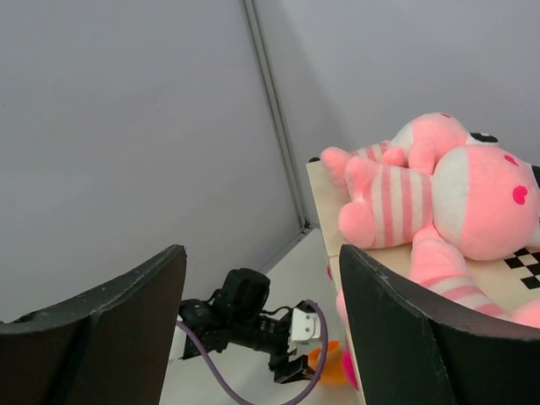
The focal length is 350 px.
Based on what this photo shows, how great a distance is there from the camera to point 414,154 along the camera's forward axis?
36.7 centimetres

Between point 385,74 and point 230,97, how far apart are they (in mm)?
376

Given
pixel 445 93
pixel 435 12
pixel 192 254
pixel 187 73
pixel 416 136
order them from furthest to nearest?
1. pixel 192 254
2. pixel 187 73
3. pixel 445 93
4. pixel 435 12
5. pixel 416 136

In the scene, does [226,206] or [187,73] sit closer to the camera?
[187,73]

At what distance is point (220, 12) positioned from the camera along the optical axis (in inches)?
31.42

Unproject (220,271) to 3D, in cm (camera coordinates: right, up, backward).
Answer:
(-14.0, -19.5, -97.9)

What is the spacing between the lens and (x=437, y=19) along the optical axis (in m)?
0.597

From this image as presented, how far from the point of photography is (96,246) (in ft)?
2.362

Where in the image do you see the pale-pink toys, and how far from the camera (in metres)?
[446, 184], 0.317 metres

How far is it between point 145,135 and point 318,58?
0.432 meters

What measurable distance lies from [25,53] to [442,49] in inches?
28.40

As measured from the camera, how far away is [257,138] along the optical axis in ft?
3.161

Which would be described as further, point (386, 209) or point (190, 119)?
point (190, 119)

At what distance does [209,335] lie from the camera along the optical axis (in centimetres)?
49.7

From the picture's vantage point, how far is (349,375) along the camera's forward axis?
0.410 meters

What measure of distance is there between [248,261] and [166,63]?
591 mm

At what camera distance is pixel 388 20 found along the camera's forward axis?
653 millimetres

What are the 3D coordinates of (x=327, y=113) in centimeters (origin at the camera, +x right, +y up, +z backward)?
(14.7, 22.5, -87.3)
